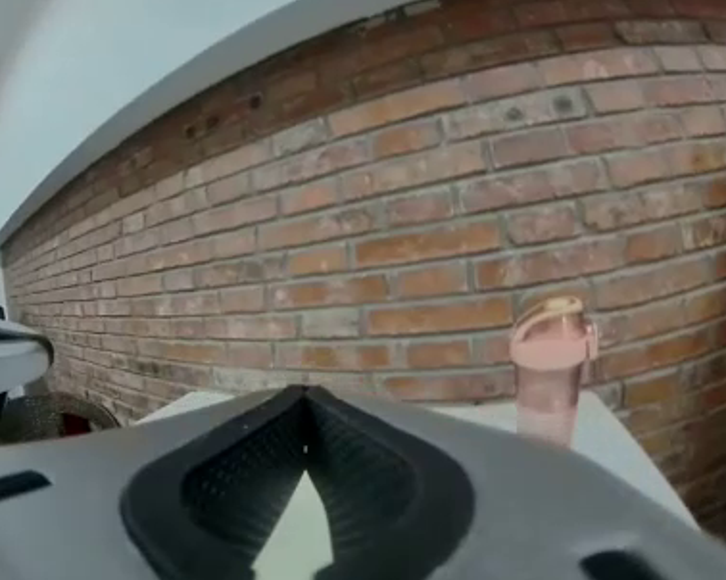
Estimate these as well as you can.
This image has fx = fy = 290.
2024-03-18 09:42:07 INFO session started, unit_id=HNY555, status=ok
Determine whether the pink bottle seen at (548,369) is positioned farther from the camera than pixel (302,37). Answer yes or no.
No.
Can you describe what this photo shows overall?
A grey and black gripper fills the lower part of the view, in front of a white surface with a pink bottle standing on it. Behind it is a wall of reddish-brown bricks, with a pale area above the wall at the upper left.
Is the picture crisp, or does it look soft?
It looks rather soft, with fine details a bit blurred.
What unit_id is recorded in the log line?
The unit_id in the log line is HNY555.
